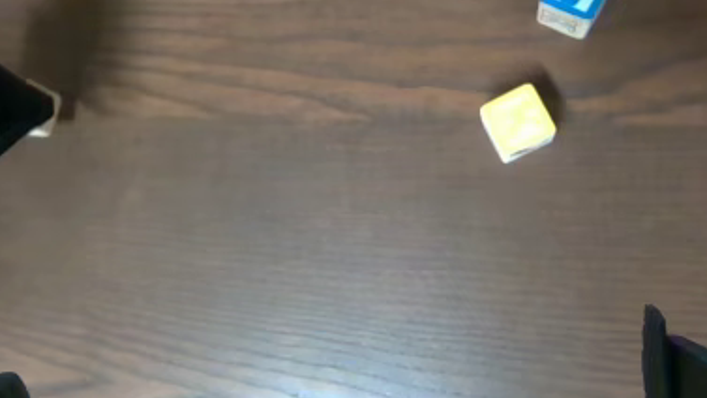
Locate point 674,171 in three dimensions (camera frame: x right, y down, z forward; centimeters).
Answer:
(17.3, -1.5, 33.7)

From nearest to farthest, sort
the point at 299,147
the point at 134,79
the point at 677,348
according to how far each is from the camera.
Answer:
the point at 677,348 → the point at 299,147 → the point at 134,79

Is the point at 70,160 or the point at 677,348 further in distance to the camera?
the point at 70,160

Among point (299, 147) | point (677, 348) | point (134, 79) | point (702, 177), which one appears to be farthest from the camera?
point (134, 79)

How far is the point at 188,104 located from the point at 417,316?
8.05 inches

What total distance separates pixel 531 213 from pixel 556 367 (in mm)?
85

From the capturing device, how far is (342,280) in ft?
1.218

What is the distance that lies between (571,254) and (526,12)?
14.3 centimetres

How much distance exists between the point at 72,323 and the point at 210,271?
11.1cm

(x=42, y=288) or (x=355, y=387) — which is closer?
(x=355, y=387)

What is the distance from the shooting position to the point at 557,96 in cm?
35.3

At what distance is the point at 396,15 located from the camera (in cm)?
37.9

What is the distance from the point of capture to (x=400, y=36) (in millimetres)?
377

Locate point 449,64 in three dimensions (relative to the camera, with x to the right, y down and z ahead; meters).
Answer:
(0.057, -0.081, 0.368)

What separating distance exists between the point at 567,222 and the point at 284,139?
0.578 ft

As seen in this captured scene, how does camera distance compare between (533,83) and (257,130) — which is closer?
(533,83)

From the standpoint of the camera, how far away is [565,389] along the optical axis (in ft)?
1.109

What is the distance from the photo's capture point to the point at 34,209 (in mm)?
426

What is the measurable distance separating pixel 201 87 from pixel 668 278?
303 millimetres

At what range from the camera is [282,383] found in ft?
1.226

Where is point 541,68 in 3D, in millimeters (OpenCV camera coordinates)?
(108, -76, 357)

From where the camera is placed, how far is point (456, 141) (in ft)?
1.193

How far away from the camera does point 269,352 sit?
14.86 inches
